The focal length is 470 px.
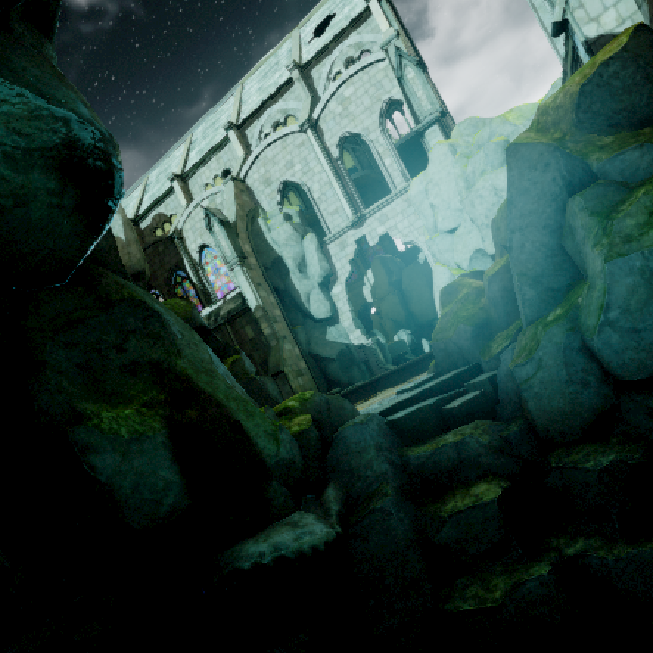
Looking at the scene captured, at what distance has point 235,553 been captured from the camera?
659 centimetres

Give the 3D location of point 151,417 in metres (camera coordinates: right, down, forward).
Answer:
(-2.66, 1.40, 6.94)

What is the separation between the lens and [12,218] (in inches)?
257

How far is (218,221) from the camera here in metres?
26.0

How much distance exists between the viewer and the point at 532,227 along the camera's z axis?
9.22m

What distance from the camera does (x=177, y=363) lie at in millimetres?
8480

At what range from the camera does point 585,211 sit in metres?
7.96

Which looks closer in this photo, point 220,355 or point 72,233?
point 72,233

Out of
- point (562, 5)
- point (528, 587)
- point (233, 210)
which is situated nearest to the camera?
point (528, 587)

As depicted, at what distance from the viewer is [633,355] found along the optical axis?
23.5ft

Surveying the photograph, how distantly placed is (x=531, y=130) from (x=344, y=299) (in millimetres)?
18986

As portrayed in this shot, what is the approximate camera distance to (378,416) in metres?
9.80

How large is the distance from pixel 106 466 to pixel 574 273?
27.6 feet

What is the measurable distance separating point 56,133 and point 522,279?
8.23 metres

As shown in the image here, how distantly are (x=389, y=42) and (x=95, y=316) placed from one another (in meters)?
22.9

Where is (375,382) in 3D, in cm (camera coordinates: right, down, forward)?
(210, 250, 2045)

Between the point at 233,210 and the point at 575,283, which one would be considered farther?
the point at 233,210

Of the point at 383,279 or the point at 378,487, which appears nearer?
the point at 378,487

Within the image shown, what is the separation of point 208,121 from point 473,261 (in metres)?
29.8

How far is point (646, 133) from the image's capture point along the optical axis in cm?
826

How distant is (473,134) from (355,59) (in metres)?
14.5

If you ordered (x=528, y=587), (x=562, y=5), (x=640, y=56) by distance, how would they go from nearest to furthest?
(x=528, y=587) → (x=640, y=56) → (x=562, y=5)

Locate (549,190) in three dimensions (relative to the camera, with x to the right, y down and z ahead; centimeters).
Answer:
(402, -241, 899)
